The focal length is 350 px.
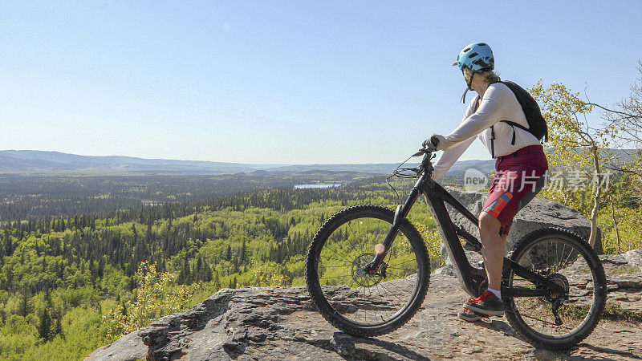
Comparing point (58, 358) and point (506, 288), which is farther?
point (58, 358)

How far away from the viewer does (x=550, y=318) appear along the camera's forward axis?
15.4 feet

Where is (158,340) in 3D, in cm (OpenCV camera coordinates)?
(-216, 213, 469)

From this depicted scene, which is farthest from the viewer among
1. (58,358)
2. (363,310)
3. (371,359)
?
(58,358)

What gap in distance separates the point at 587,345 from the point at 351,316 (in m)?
2.96

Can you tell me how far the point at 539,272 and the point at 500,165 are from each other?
4.83ft

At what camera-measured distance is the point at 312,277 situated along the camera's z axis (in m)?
4.14

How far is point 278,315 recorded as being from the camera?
476 cm

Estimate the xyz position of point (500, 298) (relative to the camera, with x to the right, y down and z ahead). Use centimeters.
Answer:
(205, 135, 404)

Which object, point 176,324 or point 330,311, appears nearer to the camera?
point 330,311

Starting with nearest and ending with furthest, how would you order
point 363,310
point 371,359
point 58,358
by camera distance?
point 371,359 < point 363,310 < point 58,358

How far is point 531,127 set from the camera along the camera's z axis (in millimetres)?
4059

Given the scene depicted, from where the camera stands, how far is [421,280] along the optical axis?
4172 millimetres

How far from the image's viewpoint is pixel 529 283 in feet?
15.6

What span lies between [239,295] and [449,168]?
3.58 metres

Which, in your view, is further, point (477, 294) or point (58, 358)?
point (58, 358)

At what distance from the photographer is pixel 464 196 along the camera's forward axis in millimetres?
16281

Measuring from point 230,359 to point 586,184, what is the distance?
25978mm

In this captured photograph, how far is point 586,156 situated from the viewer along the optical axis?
2189 centimetres

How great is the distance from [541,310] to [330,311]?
9.57 feet

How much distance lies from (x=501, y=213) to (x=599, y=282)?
6.31ft

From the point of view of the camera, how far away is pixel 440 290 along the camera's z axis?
6254 millimetres

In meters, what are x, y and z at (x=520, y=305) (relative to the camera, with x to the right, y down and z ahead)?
(2.78, 1.74, 4.93)
